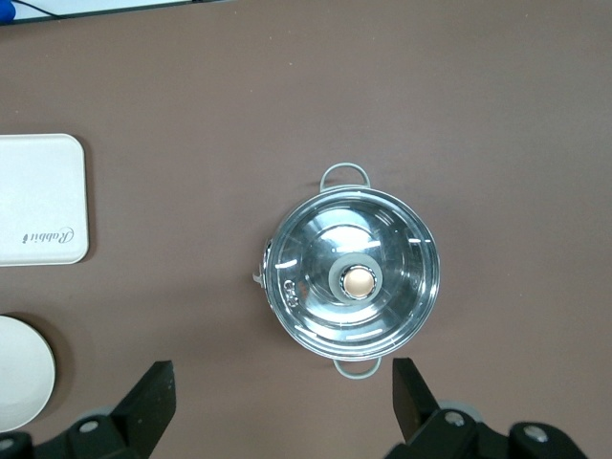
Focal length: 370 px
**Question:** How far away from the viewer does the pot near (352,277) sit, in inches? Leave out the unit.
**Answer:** 18.0

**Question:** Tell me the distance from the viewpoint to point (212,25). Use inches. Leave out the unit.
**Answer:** 24.5

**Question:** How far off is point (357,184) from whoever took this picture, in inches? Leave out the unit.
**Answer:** 25.2

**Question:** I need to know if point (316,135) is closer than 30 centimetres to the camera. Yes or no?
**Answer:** No

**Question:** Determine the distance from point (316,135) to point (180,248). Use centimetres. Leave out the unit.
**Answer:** 30.4

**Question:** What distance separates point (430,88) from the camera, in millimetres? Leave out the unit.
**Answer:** 634

